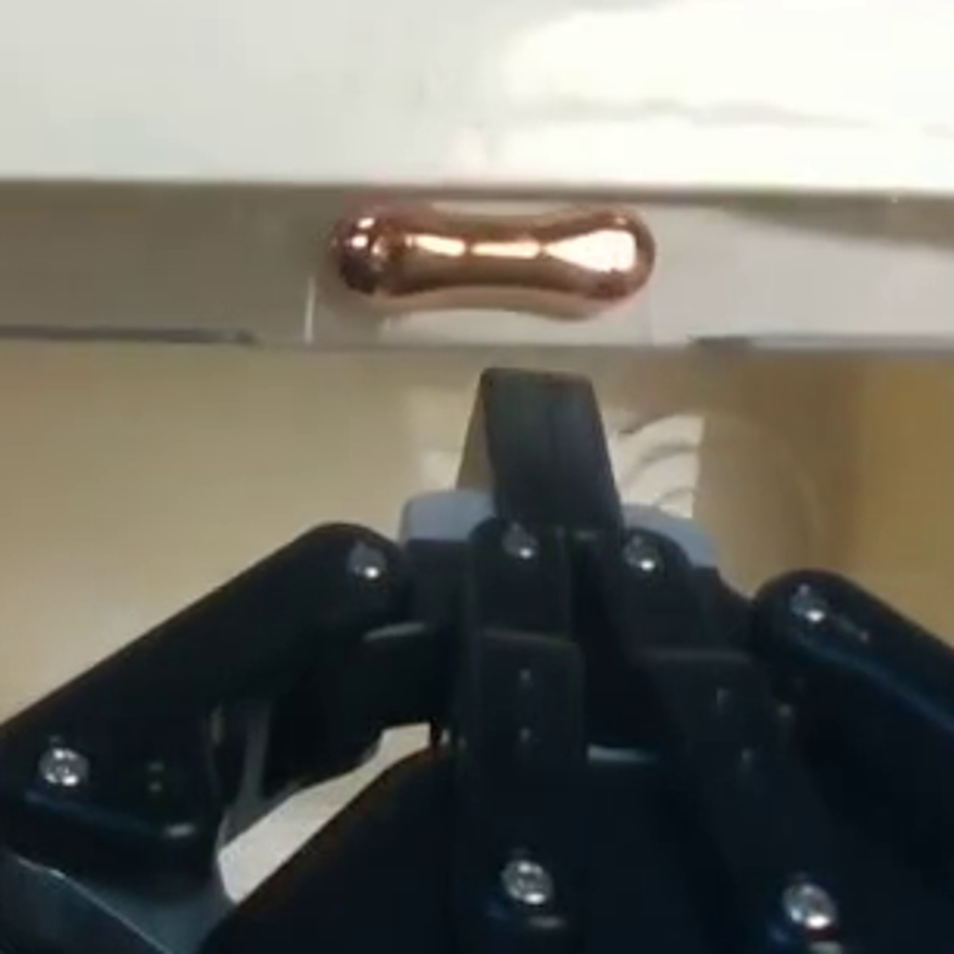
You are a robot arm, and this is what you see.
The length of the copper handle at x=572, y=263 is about 1.7 inches.
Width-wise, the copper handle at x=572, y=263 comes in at 0.5 inches.
